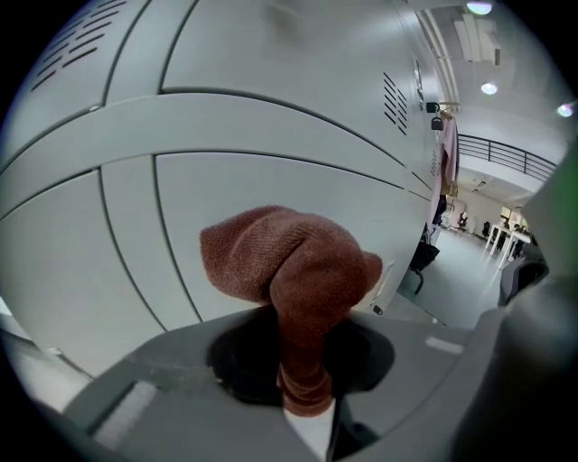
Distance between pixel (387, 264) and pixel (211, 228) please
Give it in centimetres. About 32.4 centimetres
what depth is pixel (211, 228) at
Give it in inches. About 2.6 inches
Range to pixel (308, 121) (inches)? About 2.6 inches
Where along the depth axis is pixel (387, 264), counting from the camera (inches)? About 10.1 inches
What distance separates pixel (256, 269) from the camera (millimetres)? About 65 millimetres
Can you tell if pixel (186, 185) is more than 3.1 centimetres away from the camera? Yes
